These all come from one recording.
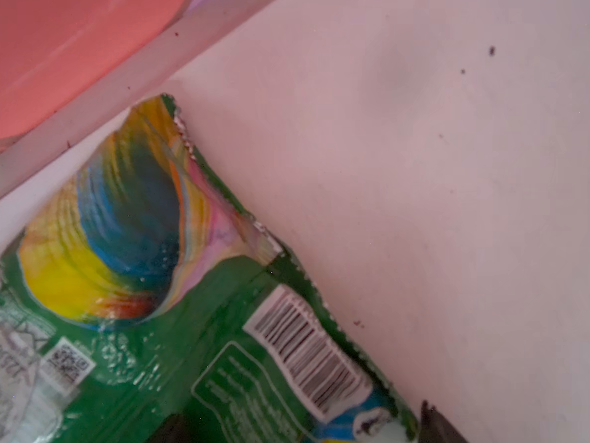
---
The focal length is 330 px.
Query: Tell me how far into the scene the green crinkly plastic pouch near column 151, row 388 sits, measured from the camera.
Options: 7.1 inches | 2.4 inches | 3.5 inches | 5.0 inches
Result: 3.5 inches
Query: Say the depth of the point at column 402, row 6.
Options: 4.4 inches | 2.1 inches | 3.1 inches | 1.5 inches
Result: 4.4 inches
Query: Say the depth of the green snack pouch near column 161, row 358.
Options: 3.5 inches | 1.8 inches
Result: 3.5 inches
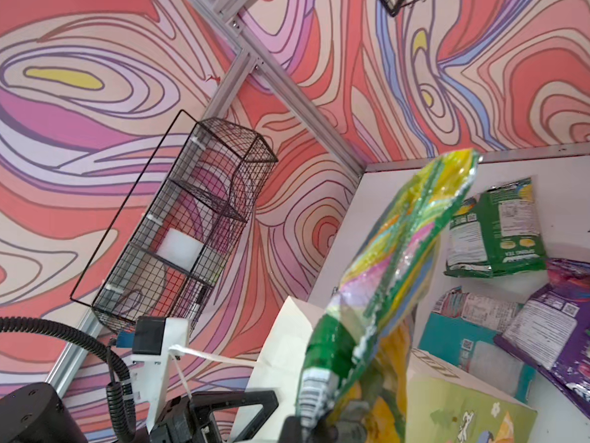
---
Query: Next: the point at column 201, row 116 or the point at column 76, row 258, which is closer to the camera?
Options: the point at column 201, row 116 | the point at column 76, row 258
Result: the point at column 76, row 258
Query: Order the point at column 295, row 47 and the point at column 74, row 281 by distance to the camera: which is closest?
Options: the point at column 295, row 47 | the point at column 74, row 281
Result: the point at column 74, row 281
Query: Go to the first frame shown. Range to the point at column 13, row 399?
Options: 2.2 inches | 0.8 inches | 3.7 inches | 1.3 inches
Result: 3.7 inches
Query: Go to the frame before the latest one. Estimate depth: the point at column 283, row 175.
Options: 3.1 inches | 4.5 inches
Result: 4.5 inches
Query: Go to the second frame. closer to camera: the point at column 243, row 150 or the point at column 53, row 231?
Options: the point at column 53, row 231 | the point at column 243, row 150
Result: the point at column 53, row 231
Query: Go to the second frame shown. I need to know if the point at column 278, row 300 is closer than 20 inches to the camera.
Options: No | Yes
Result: No
